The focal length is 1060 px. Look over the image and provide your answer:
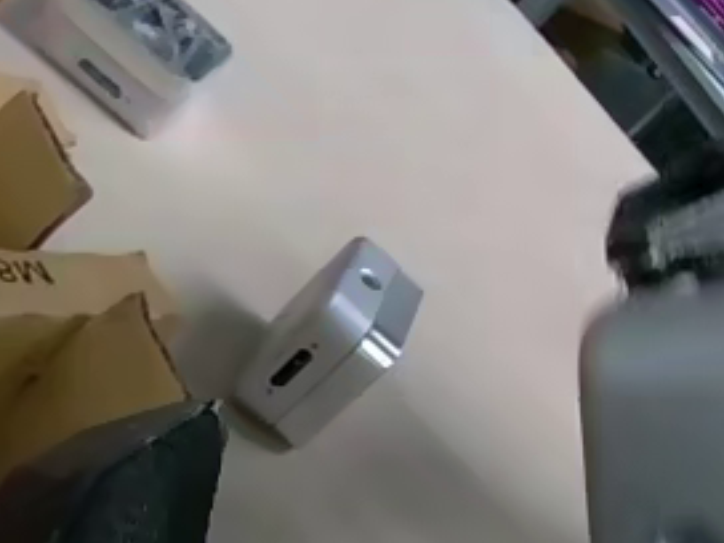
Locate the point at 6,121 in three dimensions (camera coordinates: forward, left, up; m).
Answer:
(0.193, 0.061, 0.026)

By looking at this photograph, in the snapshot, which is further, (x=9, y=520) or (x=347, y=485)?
(x=347, y=485)

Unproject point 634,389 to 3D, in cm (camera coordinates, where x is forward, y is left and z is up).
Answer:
(9.9, -2.6, -1.1)

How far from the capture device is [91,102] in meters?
0.30

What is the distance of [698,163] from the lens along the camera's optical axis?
4.99 inches

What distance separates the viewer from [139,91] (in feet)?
0.97

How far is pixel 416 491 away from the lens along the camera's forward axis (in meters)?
0.27

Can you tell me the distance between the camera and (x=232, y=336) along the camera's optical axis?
26.9 centimetres

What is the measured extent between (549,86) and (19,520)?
60.4 cm

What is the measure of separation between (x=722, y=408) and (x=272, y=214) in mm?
236

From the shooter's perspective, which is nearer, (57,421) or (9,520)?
(9,520)

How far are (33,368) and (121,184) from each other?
10.9 cm

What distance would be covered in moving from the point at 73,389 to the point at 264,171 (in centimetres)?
16.7

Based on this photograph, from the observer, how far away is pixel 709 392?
9.7 centimetres

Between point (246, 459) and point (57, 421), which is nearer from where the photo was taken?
point (57, 421)

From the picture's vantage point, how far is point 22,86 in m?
0.21

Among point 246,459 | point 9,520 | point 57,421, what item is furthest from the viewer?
point 246,459

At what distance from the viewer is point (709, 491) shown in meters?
0.09

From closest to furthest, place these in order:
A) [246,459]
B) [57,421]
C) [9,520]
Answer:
[9,520] < [57,421] < [246,459]

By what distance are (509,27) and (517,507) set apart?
441 millimetres

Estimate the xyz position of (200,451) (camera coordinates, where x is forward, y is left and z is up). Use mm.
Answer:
(97, 14, -16)

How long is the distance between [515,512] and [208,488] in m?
0.21

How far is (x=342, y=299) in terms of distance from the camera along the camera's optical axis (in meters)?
0.23
